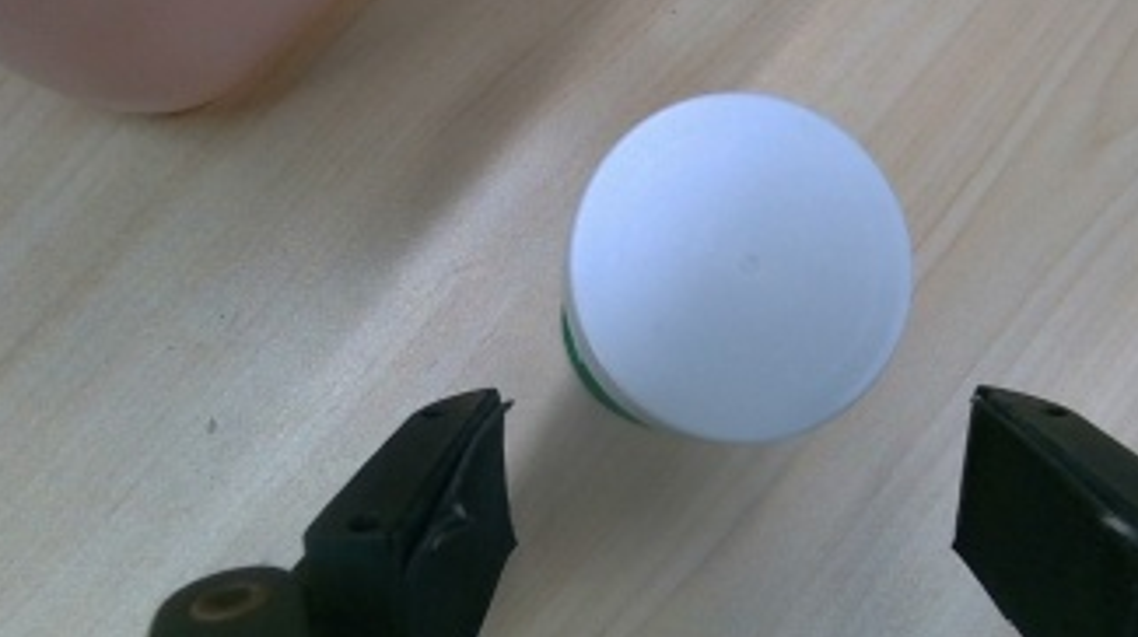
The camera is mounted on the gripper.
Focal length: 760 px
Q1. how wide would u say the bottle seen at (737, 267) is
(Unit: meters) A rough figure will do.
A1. 0.04 m

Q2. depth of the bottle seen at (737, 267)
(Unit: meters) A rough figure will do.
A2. 0.09 m

